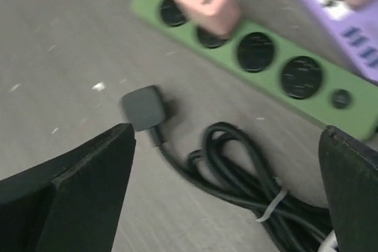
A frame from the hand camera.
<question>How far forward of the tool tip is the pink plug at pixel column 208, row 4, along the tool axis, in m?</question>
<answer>0.142 metres</answer>
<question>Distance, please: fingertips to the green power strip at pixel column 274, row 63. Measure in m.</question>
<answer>0.158 metres</answer>
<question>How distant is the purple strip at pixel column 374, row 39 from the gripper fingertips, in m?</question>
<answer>0.184 metres</answer>
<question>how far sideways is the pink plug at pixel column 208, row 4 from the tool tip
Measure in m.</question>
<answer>0.013 metres left</answer>
